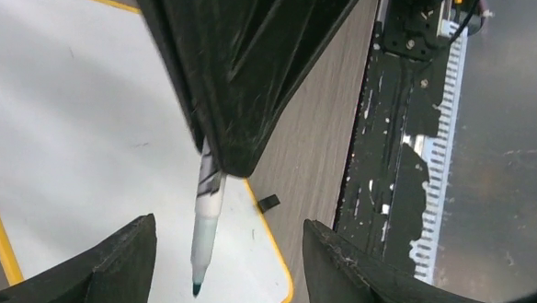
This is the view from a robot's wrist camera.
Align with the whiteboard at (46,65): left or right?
left
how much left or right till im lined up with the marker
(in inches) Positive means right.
-0.2
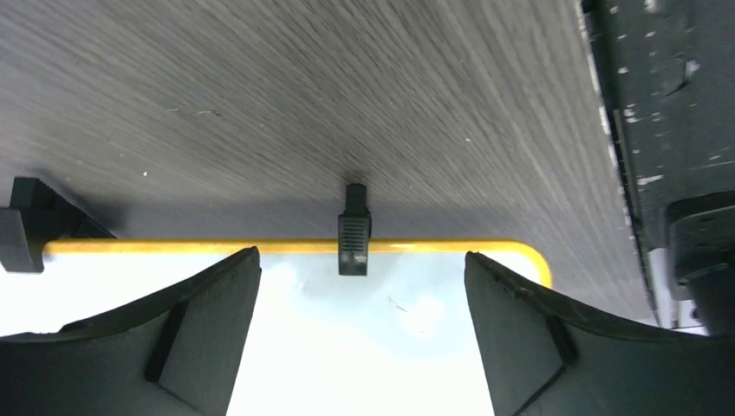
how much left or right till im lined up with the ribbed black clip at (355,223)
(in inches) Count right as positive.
-0.1
